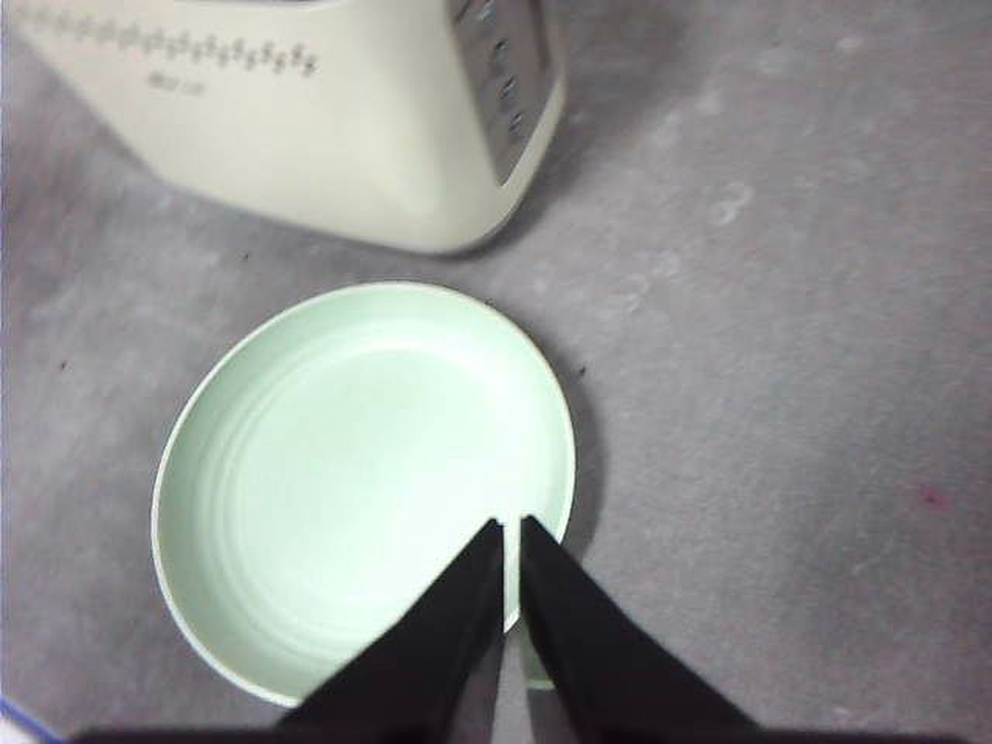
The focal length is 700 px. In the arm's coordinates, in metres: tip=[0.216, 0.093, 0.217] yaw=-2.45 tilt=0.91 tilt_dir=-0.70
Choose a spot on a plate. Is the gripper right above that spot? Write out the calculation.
Plate: pixel (357, 481)
Going straight down, the gripper lands at: (611, 672)
Offset right in the picture: about -0.117 m
Offset up in the picture: about 0.086 m
Picture right, in the arm's axes = (cos(yaw), sin(yaw)) = (cos(-2.45), sin(-2.45)) = (-0.770, -0.638)
Picture up, in the arm's axes = (-sin(yaw), cos(yaw)) = (0.638, -0.770)
Move = offset right * picture right + offset up * picture up = -0.117 * (-0.770, -0.638) + 0.086 * (0.638, -0.770) = (0.145, 0.008) m
Goal = tip + move = (0.216, 0.093) + (0.145, 0.008) = (0.361, 0.101) m
Distance to move = sqrt(0.145^2 + 0.008^2) = 0.145 m
Lined up (within 0.02 m)? 0.145 >= 0.02, so no
